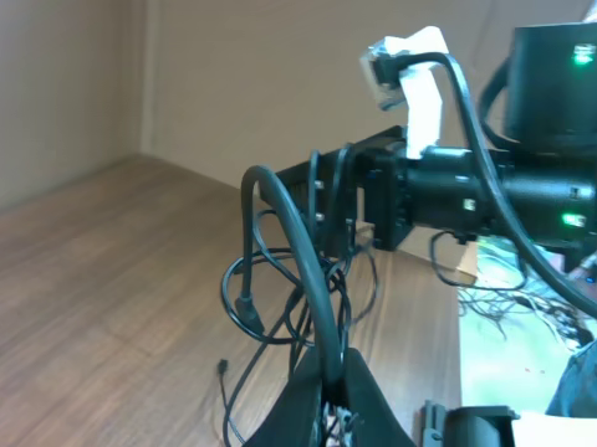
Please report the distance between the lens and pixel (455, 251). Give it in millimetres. Estimated at 849 millimetres.
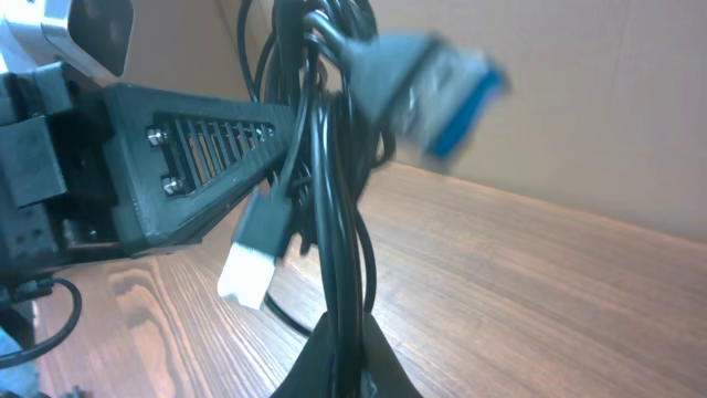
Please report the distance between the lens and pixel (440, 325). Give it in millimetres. Estimated at 488 millimetres.
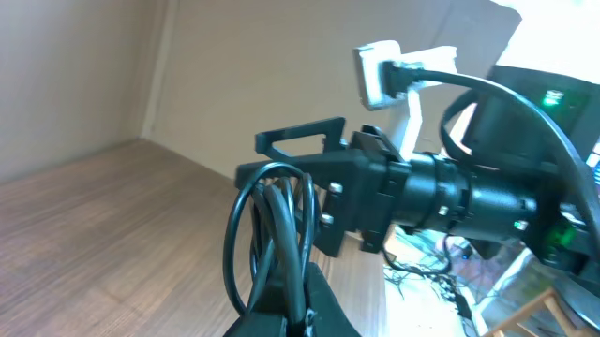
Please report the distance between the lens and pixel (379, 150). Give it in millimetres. Estimated at 192 millimetres.
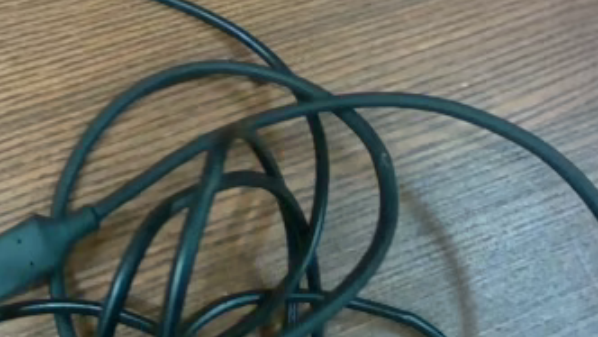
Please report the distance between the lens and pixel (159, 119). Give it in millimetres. Estimated at 167 millimetres.
